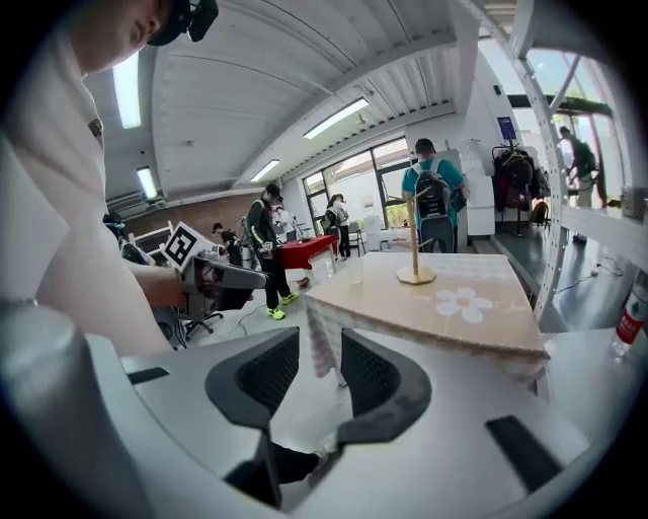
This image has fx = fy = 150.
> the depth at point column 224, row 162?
Roughly 281.4 cm from the viewpoint.
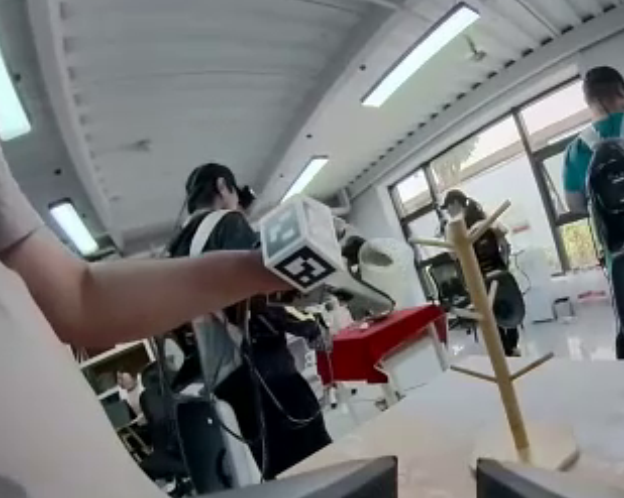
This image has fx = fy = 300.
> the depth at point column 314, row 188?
Roughly 556.1 cm from the viewpoint.
